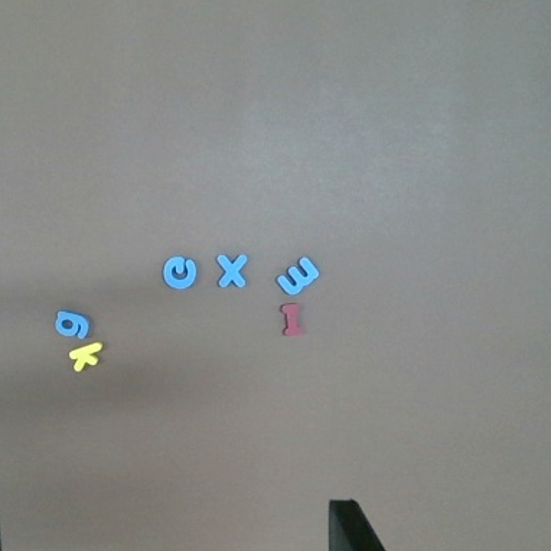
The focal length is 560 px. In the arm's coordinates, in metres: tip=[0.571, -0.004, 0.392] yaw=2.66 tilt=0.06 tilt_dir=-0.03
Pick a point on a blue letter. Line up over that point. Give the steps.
Blue letter: at (181, 271)
Going straight down, the gripper lands at: (208, 310)
Offset right in the image ≈ -0.026 m
Offset up in the image ≈ 0.039 m
Image right, in the arm's axes = (cos(yaw), sin(yaw)) = (cos(2.66), sin(2.66)) = (-0.886, 0.463)
Image up, in the arm's axes = (-sin(yaw), cos(yaw)) = (-0.463, -0.886)
Move = offset right × image right + offset up × image up = -0.026 × (-0.886, 0.463) + 0.039 × (-0.463, -0.886) = (0.005, -0.047) m
Target = tip + move = (0.571, -0.004) + (0.005, -0.047) = (0.576, -0.051) m
Distance to move = √(0.005² + (-0.047)²) = 0.047 m
Already lined up (within 0.02 m)? 0.047 ≥ 0.02, so no
